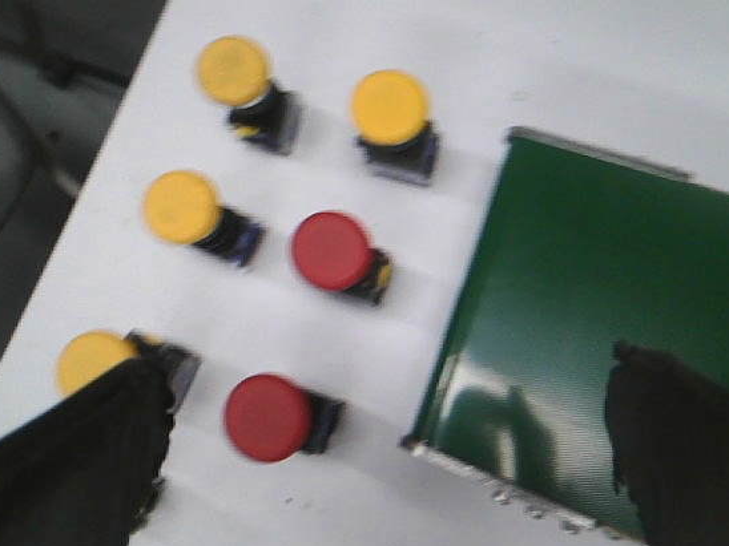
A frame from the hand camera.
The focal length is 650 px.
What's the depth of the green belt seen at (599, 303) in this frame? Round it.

Depth: 0.28 m.

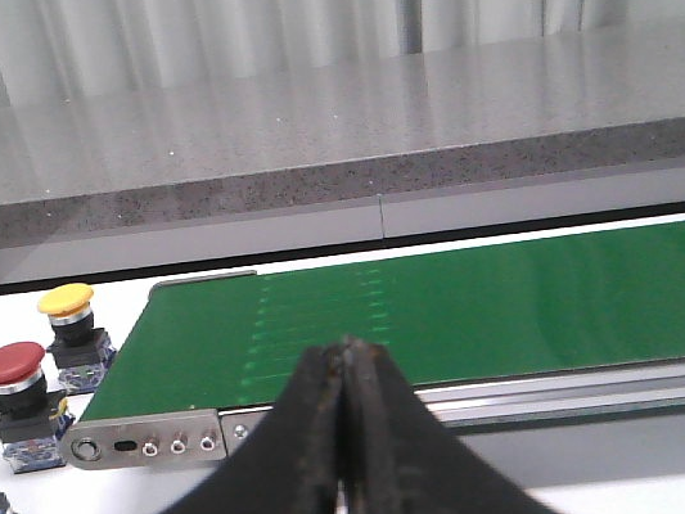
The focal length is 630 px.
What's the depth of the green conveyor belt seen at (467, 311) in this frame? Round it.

Depth: 0.37 m.

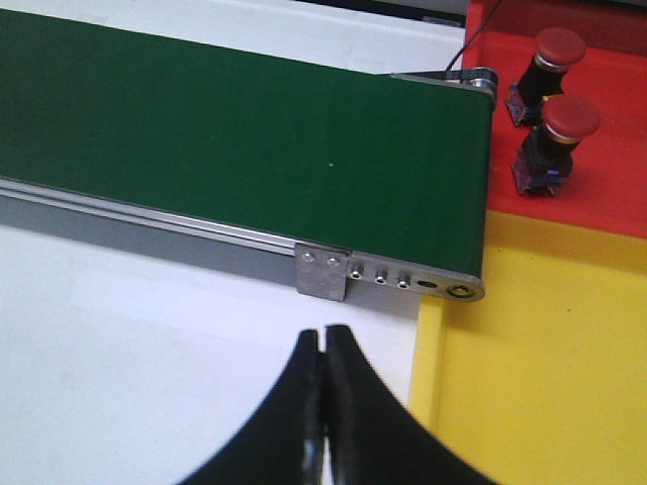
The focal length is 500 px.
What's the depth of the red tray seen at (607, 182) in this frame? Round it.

Depth: 0.41 m.

